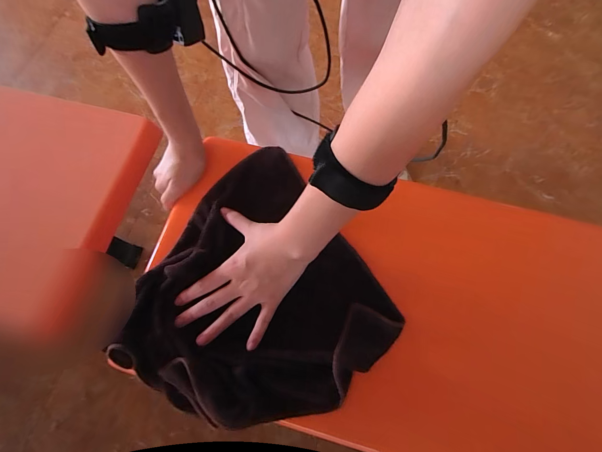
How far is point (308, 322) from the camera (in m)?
0.308
